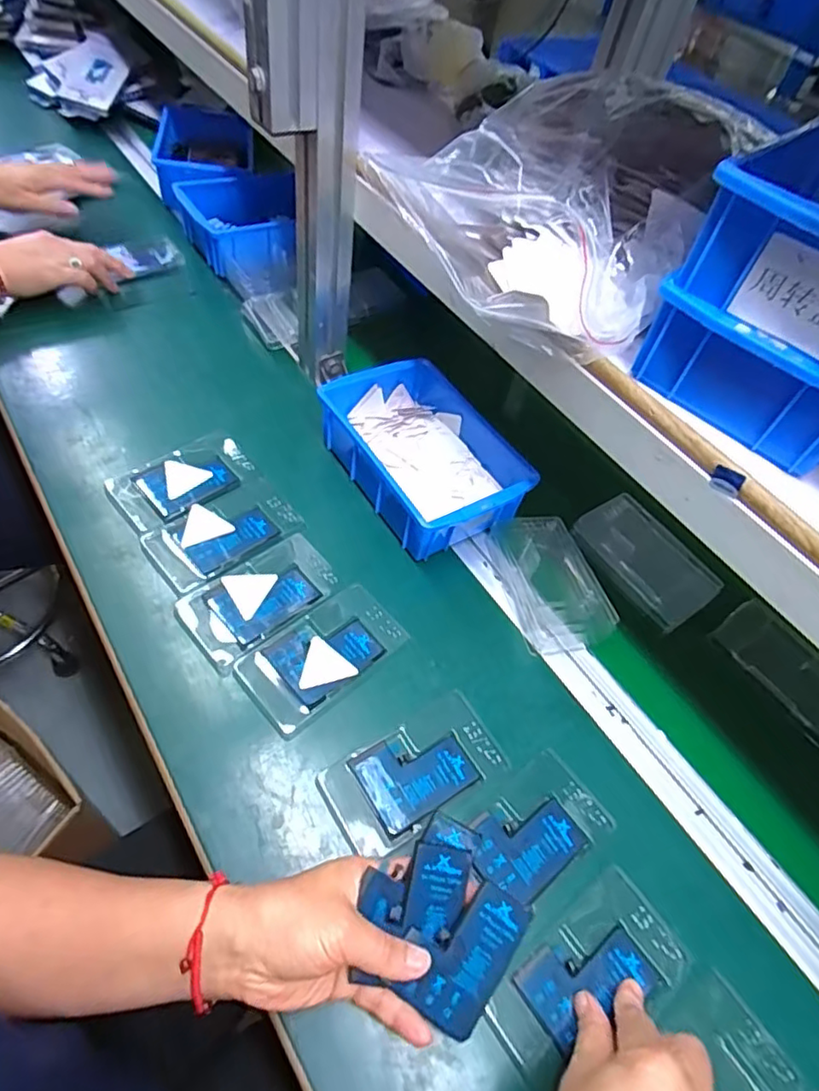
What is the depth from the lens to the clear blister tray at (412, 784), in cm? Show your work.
Opposite edges: (338, 824), (487, 730)
Physical size across the view: about 12.9 cm
Size in the image = sqrt((487 - 338)^2 + (824 - 730)^2) = 176 px
Focal length: about 600 px
Distance = focal length * physical size / size in the image = 600 * 12.9 / 176 = 44.0 cm
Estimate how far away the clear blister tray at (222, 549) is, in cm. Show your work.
Opposite edges: (156, 569), (287, 503)
Physical size across the view: about 13.4 cm
Size in the image = sqrt((287 - 156)^2 + (569 - 503)^2) = 147 px
Distance = focal length * physical size / size in the image = 600 * 13.4 / 147 = 54.7 cm
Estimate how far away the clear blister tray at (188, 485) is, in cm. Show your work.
Opposite edges: (118, 512), (243, 454)
Physical size across the view: about 13.0 cm
Size in the image = sqrt((243 - 118)^2 + (512 - 454)^2) = 138 px
Distance = focal length * physical size / size in the image = 600 * 13.0 / 138 = 56.5 cm
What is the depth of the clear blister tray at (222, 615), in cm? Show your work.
Opposite edges: (194, 642), (314, 548)
Physical size across the view: about 12.9 cm
Size in the image = sqrt((314 - 194)^2 + (642 - 548)^2) = 152 px
Distance = focal length * physical size / size in the image = 600 * 12.9 / 152 = 50.9 cm
